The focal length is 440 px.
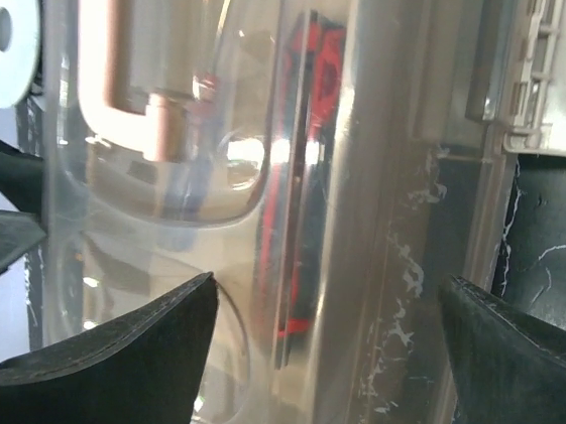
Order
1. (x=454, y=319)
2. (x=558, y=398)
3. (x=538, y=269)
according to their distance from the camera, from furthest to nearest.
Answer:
(x=538, y=269) → (x=454, y=319) → (x=558, y=398)

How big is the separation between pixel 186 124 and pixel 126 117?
32 mm

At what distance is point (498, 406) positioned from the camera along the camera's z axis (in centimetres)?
8.9

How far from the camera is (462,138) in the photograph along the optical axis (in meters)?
0.194

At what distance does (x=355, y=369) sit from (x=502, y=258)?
0.166 metres

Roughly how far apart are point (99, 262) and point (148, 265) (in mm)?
32

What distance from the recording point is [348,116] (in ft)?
0.470

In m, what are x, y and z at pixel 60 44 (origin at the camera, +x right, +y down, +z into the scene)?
(-0.106, -0.080, 0.224)

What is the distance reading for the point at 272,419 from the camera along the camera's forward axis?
16.9 centimetres

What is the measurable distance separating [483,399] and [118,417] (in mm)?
80

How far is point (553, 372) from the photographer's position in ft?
0.217

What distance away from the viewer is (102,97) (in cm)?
20.2

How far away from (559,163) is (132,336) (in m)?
0.277

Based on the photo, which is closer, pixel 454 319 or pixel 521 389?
pixel 521 389

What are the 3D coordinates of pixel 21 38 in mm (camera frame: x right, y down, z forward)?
(-323, -216, 588)

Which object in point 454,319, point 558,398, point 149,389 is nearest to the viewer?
point 558,398

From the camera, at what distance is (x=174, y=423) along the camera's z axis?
10.9 cm

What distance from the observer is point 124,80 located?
7.69 inches

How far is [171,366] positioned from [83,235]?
133 millimetres

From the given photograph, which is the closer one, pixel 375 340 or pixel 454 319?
pixel 454 319

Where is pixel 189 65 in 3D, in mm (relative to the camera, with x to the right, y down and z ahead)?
(-35, -55, 172)

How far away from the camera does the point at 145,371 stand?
0.309ft

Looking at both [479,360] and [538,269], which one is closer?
[479,360]
